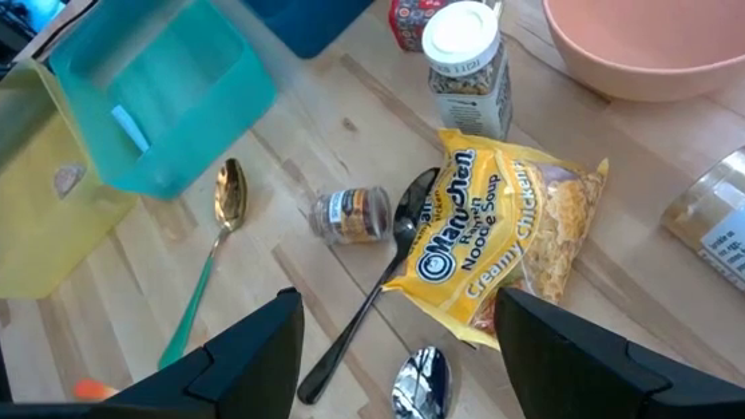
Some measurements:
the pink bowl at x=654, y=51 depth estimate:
31 cm
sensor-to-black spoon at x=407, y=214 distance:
32 cm
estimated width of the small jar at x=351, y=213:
4 cm
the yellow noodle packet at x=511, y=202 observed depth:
26 cm
